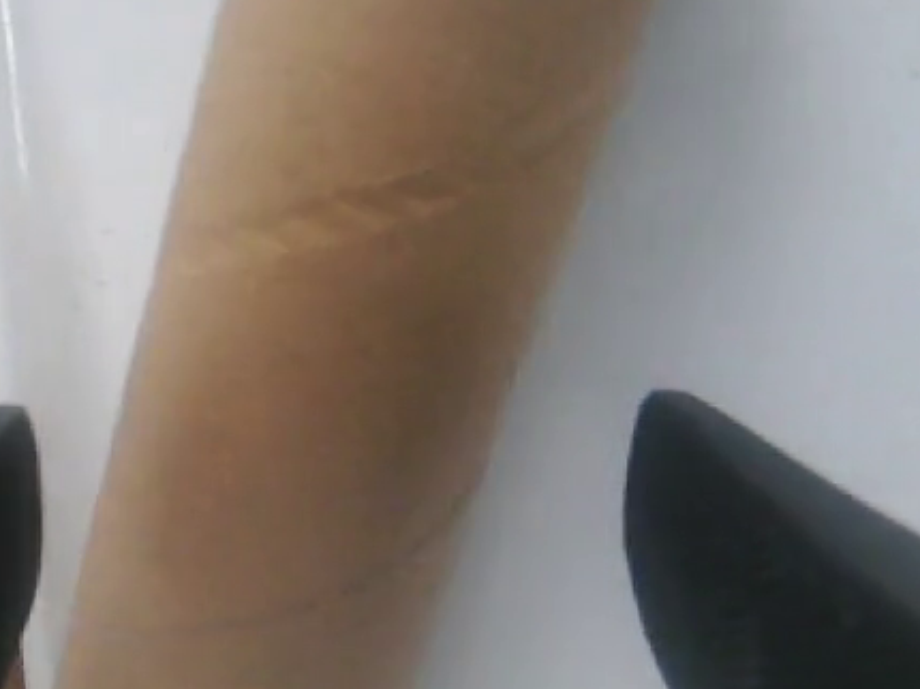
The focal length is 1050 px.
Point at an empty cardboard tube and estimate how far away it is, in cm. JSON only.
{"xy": [379, 268], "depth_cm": 11.2}
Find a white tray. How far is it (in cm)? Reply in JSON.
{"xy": [809, 159], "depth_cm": 13.9}
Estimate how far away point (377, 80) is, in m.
0.11
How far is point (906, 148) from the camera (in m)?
0.13
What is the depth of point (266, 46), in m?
0.11
